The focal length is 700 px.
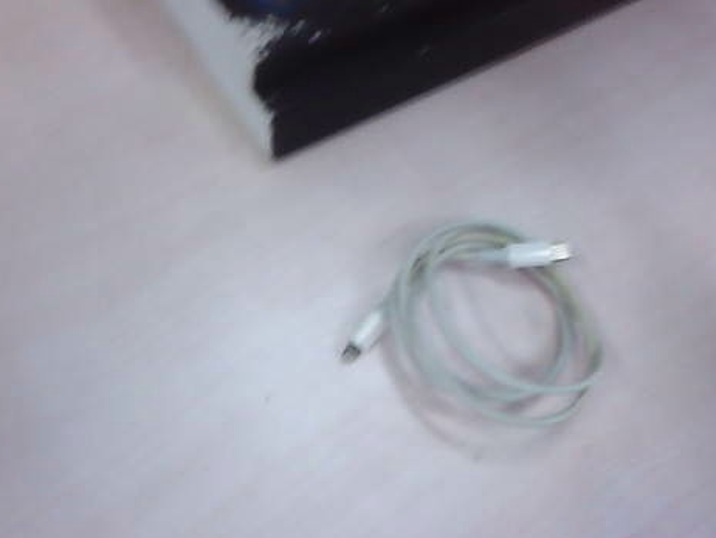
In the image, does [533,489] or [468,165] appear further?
[468,165]

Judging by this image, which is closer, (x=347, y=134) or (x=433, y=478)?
(x=433, y=478)

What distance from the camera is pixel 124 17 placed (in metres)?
0.30

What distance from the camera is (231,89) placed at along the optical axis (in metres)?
0.28

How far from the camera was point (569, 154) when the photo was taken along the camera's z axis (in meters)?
0.32

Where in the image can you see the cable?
(538,256)

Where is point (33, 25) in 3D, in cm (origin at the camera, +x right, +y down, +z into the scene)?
(-13.2, -9.8, 29.6)

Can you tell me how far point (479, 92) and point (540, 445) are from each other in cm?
15.9

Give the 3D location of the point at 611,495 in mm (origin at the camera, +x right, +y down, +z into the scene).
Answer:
(94, 84, 256)

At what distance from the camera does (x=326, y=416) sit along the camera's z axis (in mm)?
251

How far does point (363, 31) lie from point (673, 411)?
0.19 metres

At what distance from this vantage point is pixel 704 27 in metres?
0.36

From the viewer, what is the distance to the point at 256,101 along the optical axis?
0.873ft

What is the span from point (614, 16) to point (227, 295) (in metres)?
0.24

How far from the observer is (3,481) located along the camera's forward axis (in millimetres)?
225

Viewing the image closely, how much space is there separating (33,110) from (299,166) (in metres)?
0.10

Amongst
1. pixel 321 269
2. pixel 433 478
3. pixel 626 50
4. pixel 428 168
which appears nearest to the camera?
pixel 433 478

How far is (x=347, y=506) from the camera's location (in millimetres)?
239
